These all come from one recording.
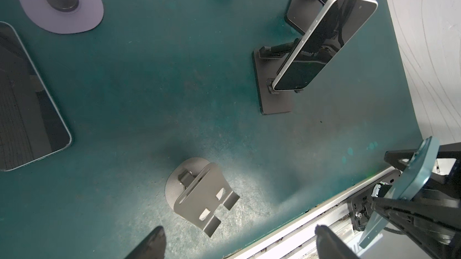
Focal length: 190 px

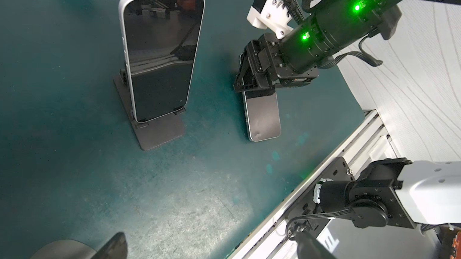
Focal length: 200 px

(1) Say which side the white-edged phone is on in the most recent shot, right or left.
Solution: left
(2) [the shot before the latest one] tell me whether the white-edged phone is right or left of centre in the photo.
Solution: right
